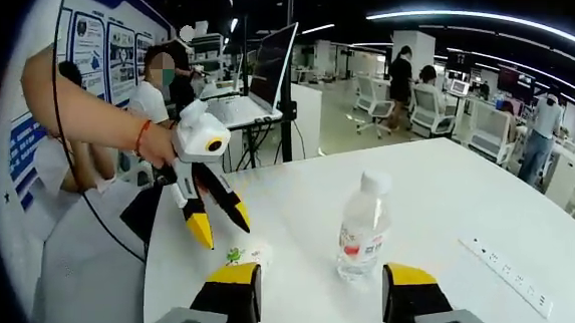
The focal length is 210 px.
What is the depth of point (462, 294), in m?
0.238
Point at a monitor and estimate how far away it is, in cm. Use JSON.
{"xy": [266, 67], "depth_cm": 59.3}
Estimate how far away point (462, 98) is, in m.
2.710
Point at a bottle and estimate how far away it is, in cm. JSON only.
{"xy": [362, 228], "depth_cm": 22.5}
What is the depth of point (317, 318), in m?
0.229
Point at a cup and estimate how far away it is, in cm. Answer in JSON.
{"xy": [244, 256], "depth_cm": 24.9}
